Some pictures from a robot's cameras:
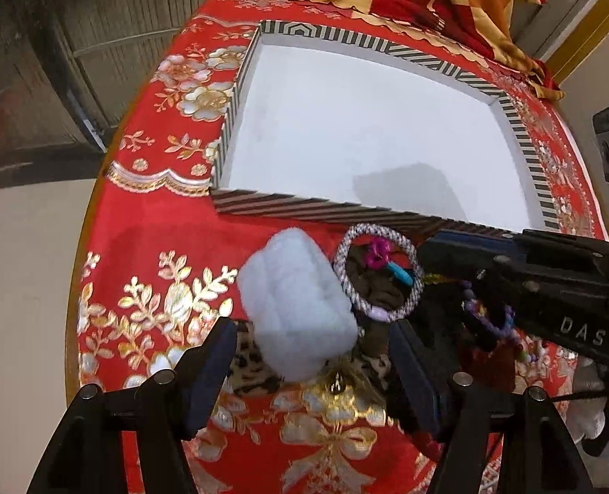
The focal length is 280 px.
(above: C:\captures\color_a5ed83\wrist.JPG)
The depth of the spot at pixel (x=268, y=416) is 15.5 cm.
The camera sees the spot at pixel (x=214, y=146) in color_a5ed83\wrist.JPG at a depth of 20.7 cm.
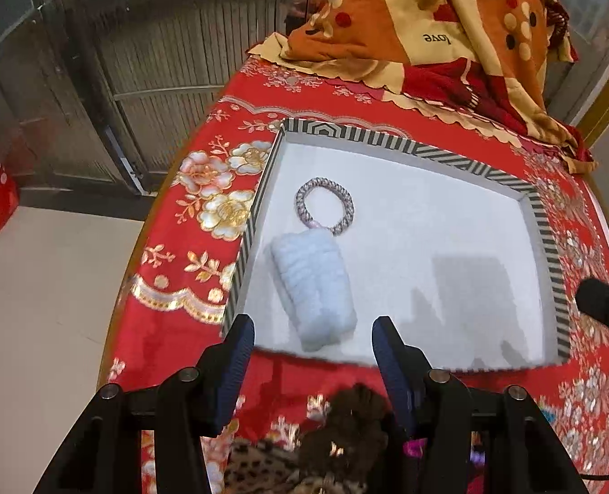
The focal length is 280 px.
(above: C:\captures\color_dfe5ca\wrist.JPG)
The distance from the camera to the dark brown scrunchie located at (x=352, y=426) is 16.3 cm.
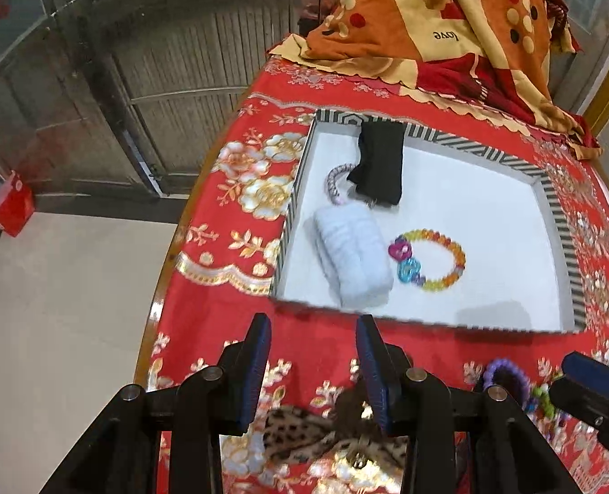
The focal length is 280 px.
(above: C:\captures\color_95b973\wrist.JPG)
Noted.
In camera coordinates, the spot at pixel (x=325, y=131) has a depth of 31.9 cm.
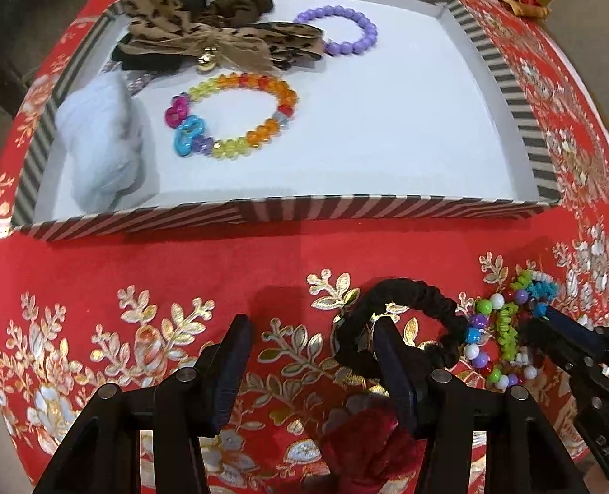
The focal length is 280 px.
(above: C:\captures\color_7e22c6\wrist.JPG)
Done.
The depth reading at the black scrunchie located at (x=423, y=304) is 12.9 cm.
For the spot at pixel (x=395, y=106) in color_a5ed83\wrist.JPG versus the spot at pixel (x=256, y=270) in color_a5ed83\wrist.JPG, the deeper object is the spot at pixel (x=395, y=106) in color_a5ed83\wrist.JPG.
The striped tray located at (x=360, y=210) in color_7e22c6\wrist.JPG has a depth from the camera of 12.2 cm.
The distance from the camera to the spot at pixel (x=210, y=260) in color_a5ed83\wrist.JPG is 18.0 cm.
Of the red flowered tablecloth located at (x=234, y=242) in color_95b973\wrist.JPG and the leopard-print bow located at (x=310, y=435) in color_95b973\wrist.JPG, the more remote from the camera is the red flowered tablecloth.
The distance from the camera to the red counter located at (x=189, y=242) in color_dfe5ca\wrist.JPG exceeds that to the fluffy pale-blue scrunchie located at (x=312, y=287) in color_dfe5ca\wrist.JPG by 4.8 cm.
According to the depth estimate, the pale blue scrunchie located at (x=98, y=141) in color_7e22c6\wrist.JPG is 9.9 cm from the camera.
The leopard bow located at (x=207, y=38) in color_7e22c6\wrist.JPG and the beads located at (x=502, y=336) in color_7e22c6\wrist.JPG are 25.9 cm apart.
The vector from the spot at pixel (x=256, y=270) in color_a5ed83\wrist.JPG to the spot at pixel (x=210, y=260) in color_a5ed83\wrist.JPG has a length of 5.4 cm.
